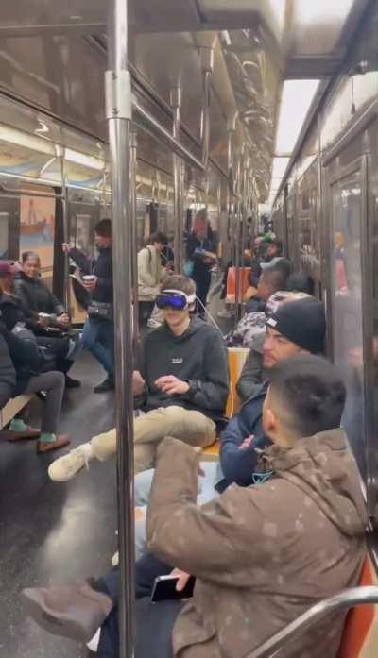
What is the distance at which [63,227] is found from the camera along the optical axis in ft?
19.5

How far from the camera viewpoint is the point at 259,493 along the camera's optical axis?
1.38 metres

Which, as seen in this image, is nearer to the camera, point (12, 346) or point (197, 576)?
point (197, 576)

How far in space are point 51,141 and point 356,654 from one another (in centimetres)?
445

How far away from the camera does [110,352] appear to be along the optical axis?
226 inches

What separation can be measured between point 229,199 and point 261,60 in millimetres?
2944

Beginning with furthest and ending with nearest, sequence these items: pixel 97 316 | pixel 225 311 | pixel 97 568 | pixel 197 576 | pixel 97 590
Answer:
pixel 225 311 > pixel 97 316 > pixel 97 568 > pixel 97 590 > pixel 197 576

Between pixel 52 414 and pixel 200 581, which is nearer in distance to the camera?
pixel 200 581

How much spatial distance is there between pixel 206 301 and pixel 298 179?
8.71ft

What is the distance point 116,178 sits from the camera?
131 cm

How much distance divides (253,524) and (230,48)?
290cm

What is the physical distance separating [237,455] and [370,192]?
91cm

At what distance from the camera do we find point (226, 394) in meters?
2.96

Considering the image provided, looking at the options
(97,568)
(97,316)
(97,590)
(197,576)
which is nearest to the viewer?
(197,576)

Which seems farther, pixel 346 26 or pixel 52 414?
pixel 52 414

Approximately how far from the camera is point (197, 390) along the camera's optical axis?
2904 mm

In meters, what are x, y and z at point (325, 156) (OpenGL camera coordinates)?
(0.65, 0.82, -3.10)

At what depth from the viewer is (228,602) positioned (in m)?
1.45

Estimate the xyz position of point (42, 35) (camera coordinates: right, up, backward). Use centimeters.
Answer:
(-46, 92, -205)

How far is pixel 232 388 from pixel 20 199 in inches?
92.7

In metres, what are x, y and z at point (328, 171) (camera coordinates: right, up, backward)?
(0.65, 0.73, -3.04)

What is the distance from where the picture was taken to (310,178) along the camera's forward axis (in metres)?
4.41

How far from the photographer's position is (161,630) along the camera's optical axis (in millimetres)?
1737
